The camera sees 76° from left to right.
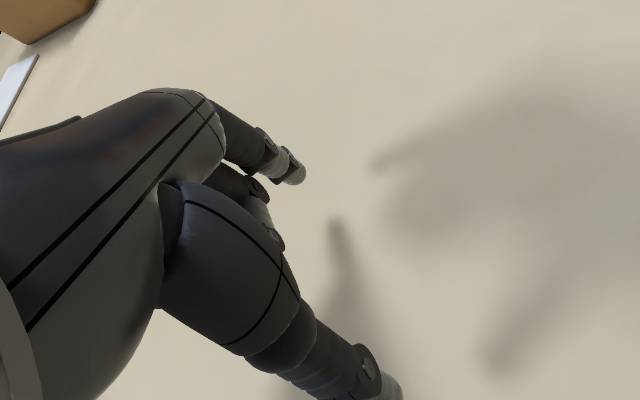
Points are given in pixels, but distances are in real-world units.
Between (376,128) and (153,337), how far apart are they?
19.3 centimetres

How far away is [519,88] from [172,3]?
1.407 ft

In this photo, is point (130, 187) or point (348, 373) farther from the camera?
point (348, 373)

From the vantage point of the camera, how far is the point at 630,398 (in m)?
0.119

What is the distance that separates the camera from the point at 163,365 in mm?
249

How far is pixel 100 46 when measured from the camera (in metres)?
0.585

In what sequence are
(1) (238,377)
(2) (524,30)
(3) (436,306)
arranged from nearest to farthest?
(3) (436,306), (2) (524,30), (1) (238,377)

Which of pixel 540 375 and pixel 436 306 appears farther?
pixel 436 306

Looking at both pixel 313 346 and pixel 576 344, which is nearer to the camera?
pixel 313 346

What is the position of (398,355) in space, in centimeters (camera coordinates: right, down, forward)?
(3.2, 6.2, 16.5)

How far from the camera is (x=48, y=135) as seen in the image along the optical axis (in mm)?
71

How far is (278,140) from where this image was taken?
0.262 meters

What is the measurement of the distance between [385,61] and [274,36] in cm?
11.7

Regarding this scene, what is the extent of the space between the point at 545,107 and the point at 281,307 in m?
0.141

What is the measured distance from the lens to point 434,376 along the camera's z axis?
0.505 feet

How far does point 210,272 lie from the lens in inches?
2.97

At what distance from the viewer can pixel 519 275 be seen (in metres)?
0.149

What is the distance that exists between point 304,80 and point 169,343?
0.187 m

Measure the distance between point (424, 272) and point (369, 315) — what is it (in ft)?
0.101

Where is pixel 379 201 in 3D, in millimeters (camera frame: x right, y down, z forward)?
(29, 1, 198)

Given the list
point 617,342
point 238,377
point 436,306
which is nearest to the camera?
point 617,342

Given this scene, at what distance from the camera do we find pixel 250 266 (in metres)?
0.080

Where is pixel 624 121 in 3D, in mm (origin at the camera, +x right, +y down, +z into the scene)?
(109, -28, 147)
